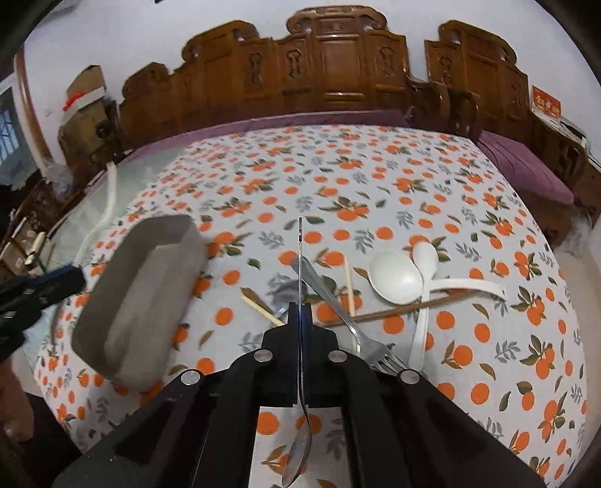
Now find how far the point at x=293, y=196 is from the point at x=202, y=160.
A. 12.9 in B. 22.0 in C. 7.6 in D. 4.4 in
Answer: A. 12.9 in
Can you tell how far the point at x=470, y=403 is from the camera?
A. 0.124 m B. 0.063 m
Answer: A. 0.124 m
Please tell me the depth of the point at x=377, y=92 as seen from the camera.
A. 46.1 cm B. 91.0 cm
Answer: B. 91.0 cm
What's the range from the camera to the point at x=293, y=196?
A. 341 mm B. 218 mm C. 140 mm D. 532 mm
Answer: A. 341 mm
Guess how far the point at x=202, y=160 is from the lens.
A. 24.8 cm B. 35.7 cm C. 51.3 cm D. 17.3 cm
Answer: C. 51.3 cm
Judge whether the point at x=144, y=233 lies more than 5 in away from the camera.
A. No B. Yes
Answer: B. Yes
